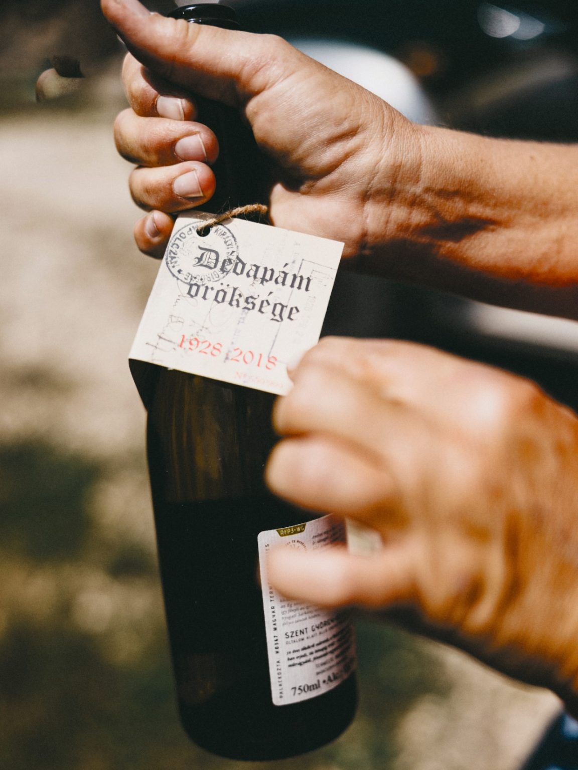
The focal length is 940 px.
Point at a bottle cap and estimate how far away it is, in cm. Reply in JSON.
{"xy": [207, 14], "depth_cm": 40.6}
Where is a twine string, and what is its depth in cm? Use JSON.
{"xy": [231, 214], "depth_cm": 38.2}
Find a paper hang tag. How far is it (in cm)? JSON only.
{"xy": [237, 302], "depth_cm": 37.6}
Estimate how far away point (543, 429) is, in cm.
29.8
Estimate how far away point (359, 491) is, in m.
0.280
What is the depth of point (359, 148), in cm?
44.7
